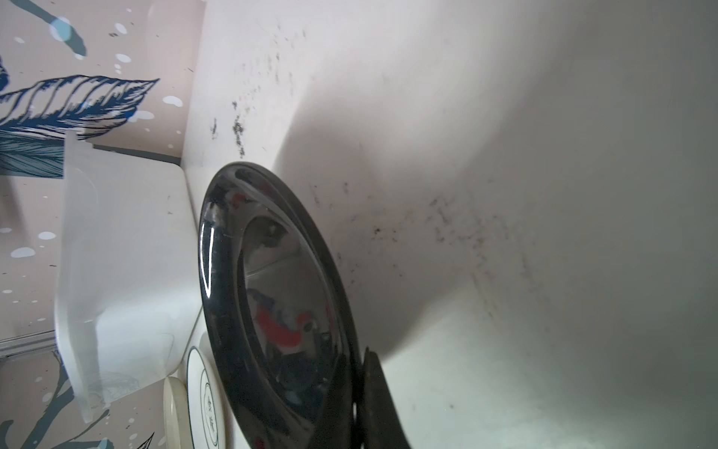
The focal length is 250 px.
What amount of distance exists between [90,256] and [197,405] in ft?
0.928

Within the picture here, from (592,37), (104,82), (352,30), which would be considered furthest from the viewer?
(104,82)

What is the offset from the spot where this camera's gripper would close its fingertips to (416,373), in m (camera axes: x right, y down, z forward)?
(0.030, 0.019, 0.029)

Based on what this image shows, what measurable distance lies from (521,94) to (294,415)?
16.5cm

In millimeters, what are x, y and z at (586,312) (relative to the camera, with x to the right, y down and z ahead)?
(71, 27, 78)

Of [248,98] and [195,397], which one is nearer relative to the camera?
[248,98]

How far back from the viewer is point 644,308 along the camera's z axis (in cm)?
6.9

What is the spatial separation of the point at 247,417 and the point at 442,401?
11.6 cm

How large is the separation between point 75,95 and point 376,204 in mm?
524

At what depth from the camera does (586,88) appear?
0.076 metres

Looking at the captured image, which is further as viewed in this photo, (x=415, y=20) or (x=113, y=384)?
(x=113, y=384)

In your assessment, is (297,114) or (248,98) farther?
(248,98)

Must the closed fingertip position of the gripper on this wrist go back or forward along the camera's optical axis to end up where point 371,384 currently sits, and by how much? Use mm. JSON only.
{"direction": "back", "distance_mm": 20}

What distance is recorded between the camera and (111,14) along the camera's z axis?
335 mm

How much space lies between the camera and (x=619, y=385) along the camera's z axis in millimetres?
73

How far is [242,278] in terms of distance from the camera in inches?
6.00

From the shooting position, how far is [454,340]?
0.357 ft

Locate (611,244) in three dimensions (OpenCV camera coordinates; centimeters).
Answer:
(7.4, 0.6, 7.3)

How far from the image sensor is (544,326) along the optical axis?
8.6cm

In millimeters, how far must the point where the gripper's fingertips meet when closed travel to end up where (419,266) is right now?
50

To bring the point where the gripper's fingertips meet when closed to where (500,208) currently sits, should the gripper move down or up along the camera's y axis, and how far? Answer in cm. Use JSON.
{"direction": "up", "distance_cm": 5.5}

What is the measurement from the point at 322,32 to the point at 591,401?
21.4 centimetres

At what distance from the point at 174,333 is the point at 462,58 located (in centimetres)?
51.1

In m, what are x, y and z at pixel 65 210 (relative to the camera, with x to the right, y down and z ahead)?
(-0.353, -0.012, 0.303)

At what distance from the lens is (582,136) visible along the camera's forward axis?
0.252ft

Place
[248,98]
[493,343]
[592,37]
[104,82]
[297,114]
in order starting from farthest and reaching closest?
[104,82]
[248,98]
[297,114]
[493,343]
[592,37]

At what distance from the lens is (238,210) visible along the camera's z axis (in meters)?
0.139
